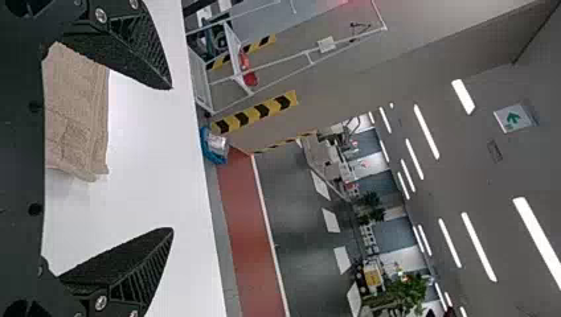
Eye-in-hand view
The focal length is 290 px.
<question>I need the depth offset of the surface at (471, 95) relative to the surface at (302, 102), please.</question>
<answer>1.23 m</answer>
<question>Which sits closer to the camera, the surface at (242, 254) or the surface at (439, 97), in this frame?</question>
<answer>the surface at (242, 254)</answer>
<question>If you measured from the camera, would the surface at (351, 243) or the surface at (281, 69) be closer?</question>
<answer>the surface at (281, 69)</answer>
